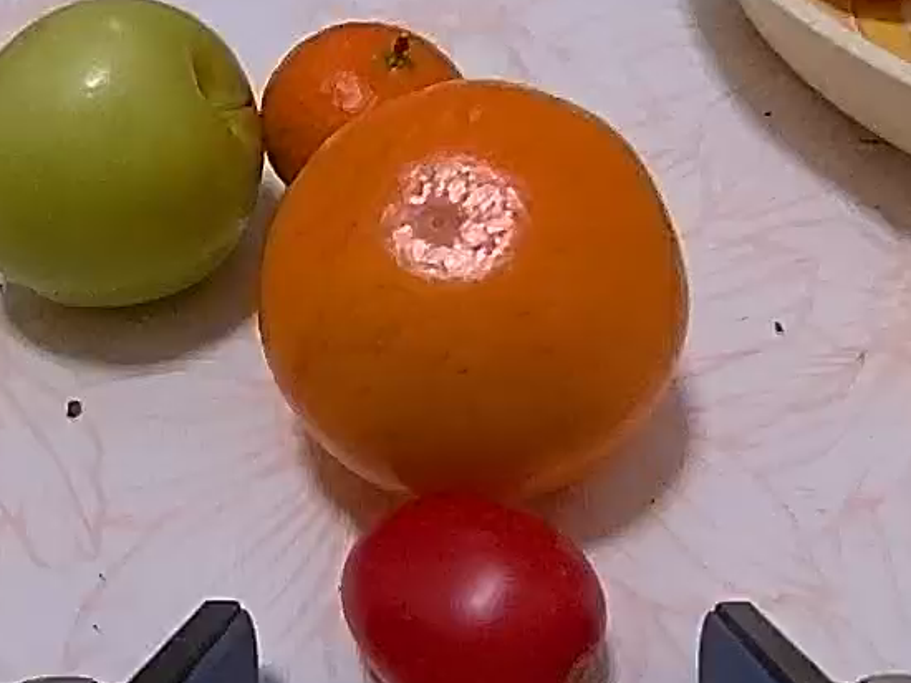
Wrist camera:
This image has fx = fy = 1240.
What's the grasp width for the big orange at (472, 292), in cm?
5.9
